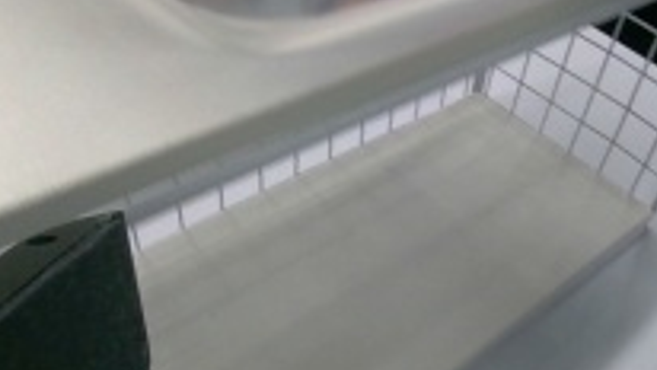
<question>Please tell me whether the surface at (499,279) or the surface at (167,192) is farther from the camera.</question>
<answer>the surface at (499,279)</answer>
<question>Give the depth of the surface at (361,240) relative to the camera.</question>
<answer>approximately 14.9 inches</answer>
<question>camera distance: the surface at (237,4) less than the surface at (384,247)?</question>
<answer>yes</answer>
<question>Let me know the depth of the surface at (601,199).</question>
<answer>approximately 16.5 inches</answer>
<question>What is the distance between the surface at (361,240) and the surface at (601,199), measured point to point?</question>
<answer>approximately 6.2 inches</answer>
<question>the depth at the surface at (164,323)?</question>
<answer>approximately 13.0 inches</answer>
